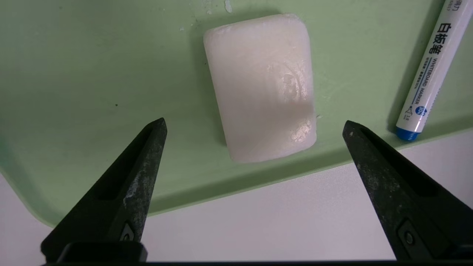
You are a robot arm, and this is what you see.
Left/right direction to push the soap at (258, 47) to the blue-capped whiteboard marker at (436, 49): right.
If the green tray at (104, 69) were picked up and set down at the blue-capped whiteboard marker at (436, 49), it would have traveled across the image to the right.
